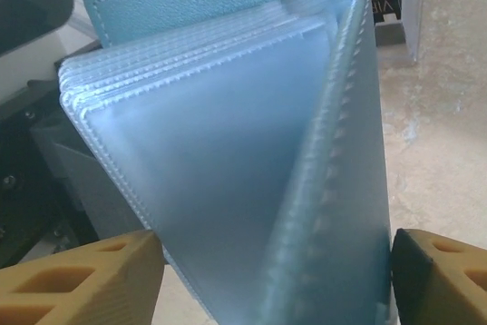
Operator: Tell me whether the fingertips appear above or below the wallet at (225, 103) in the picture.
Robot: below
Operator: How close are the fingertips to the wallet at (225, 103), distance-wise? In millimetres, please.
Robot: 41
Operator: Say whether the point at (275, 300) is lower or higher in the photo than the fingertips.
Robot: lower
